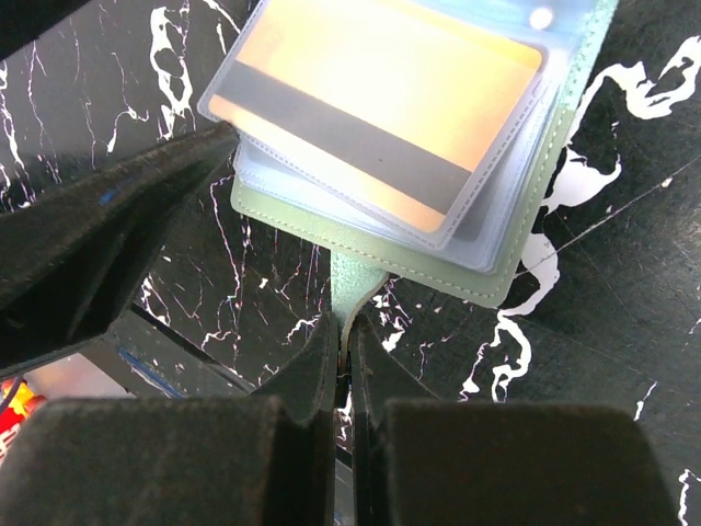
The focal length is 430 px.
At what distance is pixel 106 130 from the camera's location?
23.5 cm

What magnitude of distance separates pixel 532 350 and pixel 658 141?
0.270 ft

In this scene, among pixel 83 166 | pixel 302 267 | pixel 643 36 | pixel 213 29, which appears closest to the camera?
pixel 643 36

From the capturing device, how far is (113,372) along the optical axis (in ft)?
1.318

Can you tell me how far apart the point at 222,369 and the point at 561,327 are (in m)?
0.225

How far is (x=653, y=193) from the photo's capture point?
0.120 meters

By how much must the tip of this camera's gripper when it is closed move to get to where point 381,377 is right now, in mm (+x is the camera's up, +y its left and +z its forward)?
(-3, -8, -59)

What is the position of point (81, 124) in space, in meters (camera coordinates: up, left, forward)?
(0.082, 0.155, 0.244)

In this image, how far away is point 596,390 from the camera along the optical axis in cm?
15.7

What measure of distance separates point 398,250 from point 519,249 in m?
0.036

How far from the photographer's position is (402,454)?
3.2 centimetres

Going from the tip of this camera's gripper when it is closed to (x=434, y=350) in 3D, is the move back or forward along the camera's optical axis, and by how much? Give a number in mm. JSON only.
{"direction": "forward", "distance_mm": 39}

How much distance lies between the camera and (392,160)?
11.7 centimetres

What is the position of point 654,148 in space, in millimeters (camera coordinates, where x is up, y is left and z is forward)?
(32, -82, 115)

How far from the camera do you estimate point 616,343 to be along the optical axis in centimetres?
14.5

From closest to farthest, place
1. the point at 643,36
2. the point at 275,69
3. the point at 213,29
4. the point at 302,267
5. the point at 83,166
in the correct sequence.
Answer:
the point at 643,36
the point at 275,69
the point at 213,29
the point at 302,267
the point at 83,166

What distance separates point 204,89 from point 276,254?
81 millimetres

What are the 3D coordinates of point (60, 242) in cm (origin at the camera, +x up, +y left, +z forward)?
(0.5, 6.5, 9.5)

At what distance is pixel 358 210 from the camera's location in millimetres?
131

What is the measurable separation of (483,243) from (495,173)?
0.019 m

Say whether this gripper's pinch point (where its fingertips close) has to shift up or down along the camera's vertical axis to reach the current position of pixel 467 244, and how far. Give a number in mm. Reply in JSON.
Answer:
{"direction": "up", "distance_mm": 26}

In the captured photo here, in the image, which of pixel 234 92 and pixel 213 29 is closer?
pixel 234 92

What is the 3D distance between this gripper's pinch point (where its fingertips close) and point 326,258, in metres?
0.052

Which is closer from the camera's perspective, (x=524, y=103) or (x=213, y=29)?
(x=524, y=103)

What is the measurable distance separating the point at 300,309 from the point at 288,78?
12.1 cm

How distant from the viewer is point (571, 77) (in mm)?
108

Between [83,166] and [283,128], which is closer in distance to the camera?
[283,128]
